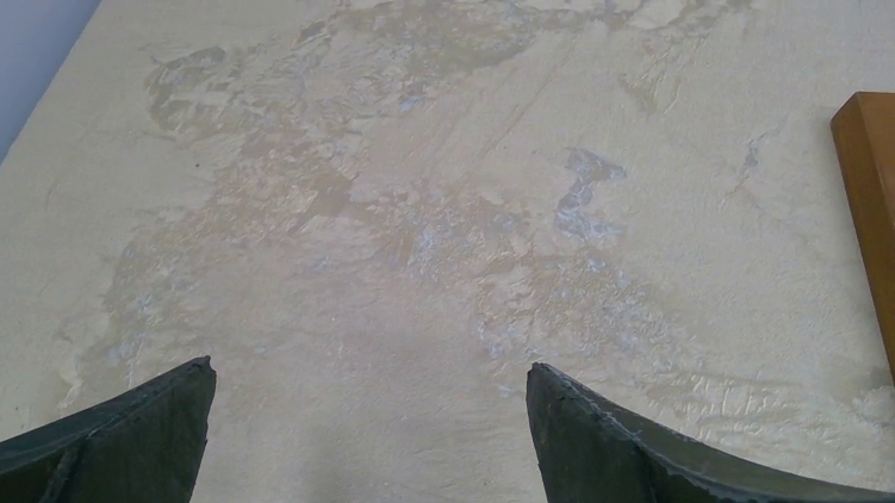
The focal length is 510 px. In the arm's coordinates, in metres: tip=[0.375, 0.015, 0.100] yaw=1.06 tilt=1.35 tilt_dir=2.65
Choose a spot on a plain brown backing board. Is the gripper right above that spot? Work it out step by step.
Plain brown backing board: at (864, 118)
Going straight down, the gripper lands at: (398, 438)
Offset right in the picture ≈ 0.232 m
Offset up in the picture ≈ 0.143 m
Picture right, in the arm's axes = (cos(yaw), sin(yaw)) = (cos(1.06), sin(1.06)) = (0.489, 0.872)
Picture up, in the arm's axes = (-sin(yaw), cos(yaw)) = (-0.872, 0.489)
Move = offset right × picture right + offset up × picture up = 0.232 × (0.489, 0.872) + 0.143 × (-0.872, 0.489) = (-0.011, 0.272) m
Goal = tip + move = (0.375, 0.015) + (-0.011, 0.272) = (0.364, 0.287) m
Distance to move = √((-0.011)² + 0.272²) = 0.272 m
Lined up (within 0.02 m)? 0.272 ≥ 0.02, so no
